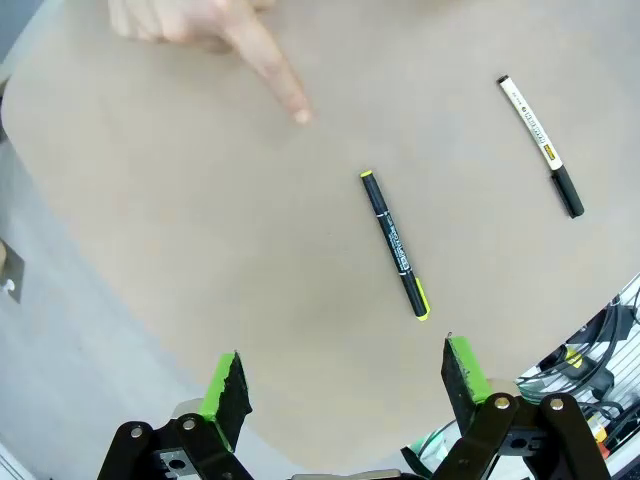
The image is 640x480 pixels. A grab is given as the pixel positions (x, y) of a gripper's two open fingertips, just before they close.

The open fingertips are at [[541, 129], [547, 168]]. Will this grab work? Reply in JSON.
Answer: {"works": false, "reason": "too_narrow"}

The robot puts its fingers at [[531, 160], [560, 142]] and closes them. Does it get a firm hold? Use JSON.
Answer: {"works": true}

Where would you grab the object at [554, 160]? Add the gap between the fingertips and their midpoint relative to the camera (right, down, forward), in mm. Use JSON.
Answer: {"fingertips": [[531, 159], [557, 138]], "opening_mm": 33, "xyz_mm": [189, -79, 254]}

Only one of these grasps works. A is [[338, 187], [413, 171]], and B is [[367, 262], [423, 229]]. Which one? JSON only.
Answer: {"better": "B", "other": "off_balance"}

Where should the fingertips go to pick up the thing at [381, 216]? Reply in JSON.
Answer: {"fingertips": [[378, 259], [415, 243]]}

